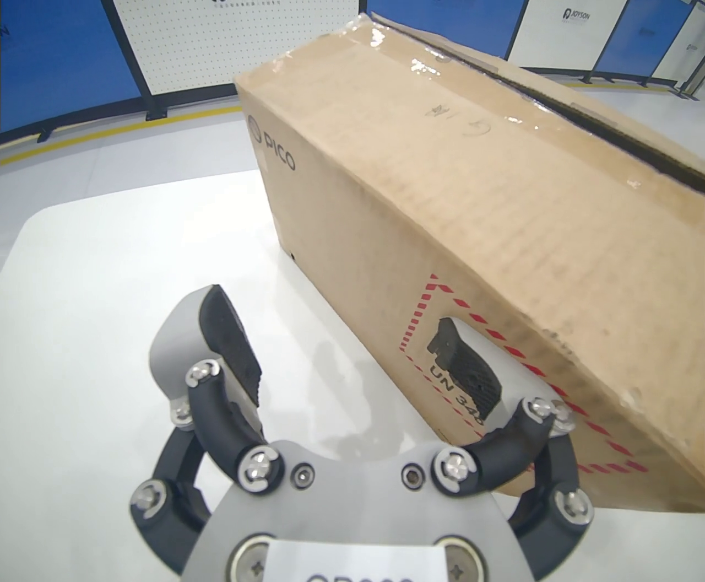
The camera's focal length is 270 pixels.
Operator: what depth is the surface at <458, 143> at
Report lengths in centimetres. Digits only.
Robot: 12
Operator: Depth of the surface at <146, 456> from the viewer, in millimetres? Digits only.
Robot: 185
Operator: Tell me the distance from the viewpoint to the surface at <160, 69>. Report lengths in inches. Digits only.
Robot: 59
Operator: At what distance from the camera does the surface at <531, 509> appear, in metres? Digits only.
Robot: 0.06
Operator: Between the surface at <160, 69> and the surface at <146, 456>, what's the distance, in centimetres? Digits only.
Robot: 227
